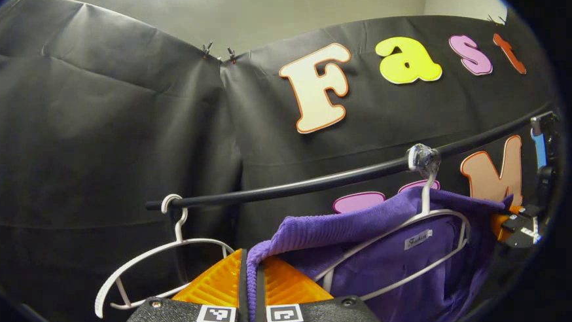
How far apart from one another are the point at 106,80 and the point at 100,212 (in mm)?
352

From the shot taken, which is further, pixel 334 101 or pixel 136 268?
pixel 334 101

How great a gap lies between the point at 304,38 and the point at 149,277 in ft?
3.440

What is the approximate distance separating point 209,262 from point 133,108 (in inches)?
20.61

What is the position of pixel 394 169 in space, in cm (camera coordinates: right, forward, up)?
(12.6, 21.9, -1.3)

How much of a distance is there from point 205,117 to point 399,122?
0.625 m

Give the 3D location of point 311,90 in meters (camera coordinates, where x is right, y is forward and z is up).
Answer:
(0.096, 0.680, 0.271)

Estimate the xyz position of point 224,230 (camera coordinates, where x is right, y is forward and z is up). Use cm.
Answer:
(-19.0, 61.6, -25.7)

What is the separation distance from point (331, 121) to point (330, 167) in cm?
16.6

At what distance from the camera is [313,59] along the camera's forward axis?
26.78 inches

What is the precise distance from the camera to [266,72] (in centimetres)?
77.9

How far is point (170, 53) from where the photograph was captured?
553mm

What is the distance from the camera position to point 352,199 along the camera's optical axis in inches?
23.18

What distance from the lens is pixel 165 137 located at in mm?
475

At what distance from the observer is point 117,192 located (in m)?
0.315

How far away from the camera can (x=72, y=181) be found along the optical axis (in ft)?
0.736

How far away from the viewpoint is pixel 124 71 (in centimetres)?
38.0

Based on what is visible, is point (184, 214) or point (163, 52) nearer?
point (184, 214)

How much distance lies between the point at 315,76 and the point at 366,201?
1.627 feet

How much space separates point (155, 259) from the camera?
346 mm

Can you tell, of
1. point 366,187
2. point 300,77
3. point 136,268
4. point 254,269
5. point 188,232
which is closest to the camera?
point 254,269

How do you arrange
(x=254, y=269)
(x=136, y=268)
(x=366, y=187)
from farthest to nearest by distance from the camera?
(x=366, y=187) → (x=136, y=268) → (x=254, y=269)

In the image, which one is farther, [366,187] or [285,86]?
[285,86]
